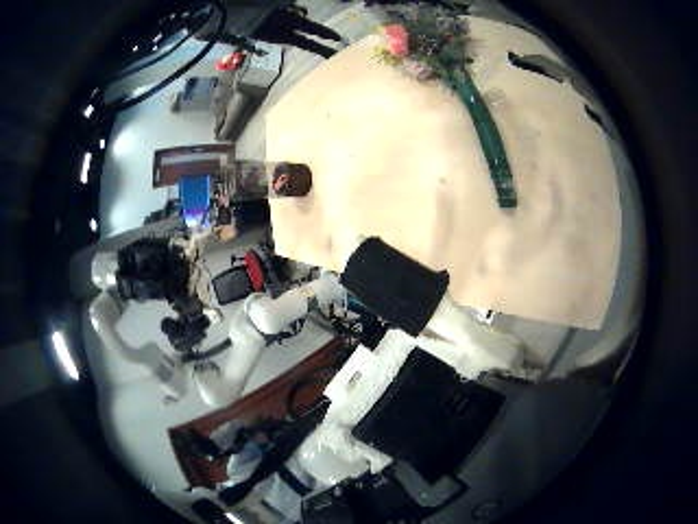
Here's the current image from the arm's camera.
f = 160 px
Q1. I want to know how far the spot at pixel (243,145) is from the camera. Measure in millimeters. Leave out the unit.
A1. 2621

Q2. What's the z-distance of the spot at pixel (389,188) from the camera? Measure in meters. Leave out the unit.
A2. 0.353

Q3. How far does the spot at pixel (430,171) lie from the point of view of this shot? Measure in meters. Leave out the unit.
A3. 0.281

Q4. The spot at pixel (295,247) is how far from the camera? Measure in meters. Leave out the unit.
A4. 0.686

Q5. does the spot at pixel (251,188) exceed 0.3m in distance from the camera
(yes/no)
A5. yes

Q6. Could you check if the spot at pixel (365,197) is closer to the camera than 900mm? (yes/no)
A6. yes

